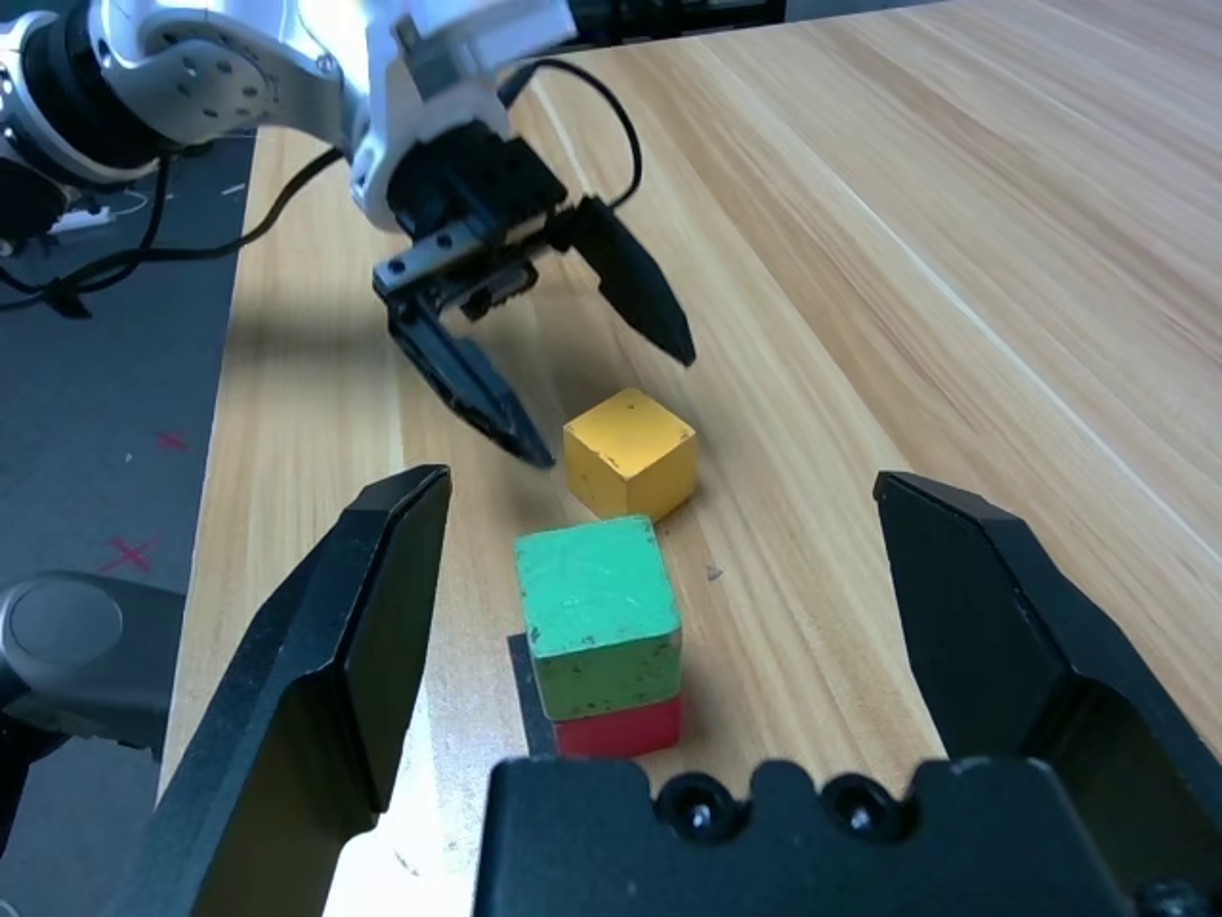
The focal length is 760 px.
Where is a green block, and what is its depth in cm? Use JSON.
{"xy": [604, 635], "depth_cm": 19.7}
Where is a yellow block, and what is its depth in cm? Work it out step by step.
Position in the image: (631, 453)
Opposite edges: (566, 455), (695, 455)
Apparent size = 695 − 566 = 129 px
True size ≈ 5.3 cm
Depth = focal length × true size / apparent size = 760 × 5.3 / 129 = 31.2 cm
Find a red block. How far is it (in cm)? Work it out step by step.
Position in the image: (638, 730)
Opposite edges: (556, 746), (680, 721)
Apparent size = √((680 − 556)² + (746 − 721)²) = 126 px
True size ≈ 3.9 cm
Depth = focal length × true size / apparent size = 760 × 3.9 / 126 = 23.5 cm
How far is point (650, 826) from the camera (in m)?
0.06
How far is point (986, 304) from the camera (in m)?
0.40
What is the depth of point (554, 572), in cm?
21.3
